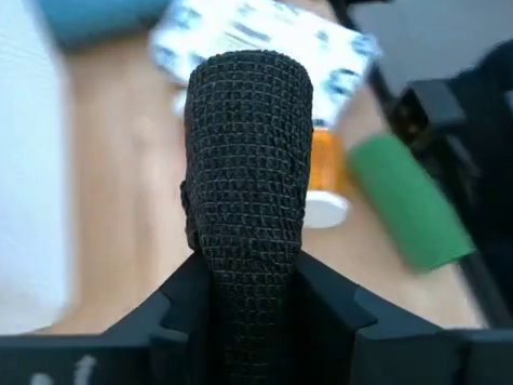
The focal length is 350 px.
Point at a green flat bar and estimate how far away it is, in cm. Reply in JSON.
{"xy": [407, 201], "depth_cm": 26.4}
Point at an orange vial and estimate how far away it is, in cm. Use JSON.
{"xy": [326, 173], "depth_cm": 28.1}
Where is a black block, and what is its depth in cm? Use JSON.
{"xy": [247, 158], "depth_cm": 8.9}
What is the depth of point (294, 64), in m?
0.098
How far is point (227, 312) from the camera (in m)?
0.084
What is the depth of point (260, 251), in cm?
8.6
